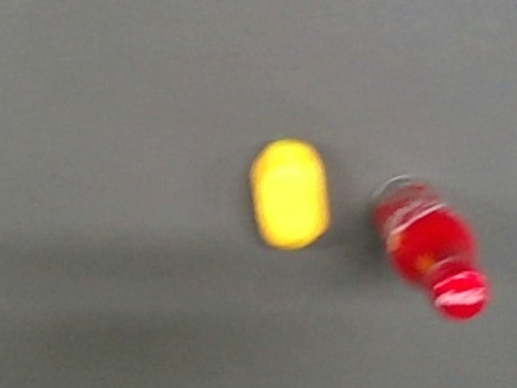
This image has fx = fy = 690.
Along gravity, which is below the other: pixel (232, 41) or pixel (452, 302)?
pixel (232, 41)
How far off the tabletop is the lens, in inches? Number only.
20.4
